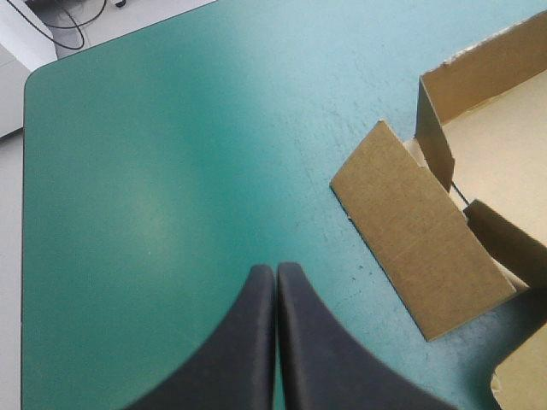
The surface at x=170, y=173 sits 0.496 metres from the camera.
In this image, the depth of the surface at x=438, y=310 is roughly 0.359 metres.
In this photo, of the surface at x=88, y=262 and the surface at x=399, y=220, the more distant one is the surface at x=88, y=262.
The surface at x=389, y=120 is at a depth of 0.468 metres.
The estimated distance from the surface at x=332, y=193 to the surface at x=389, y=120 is 0.106 metres.
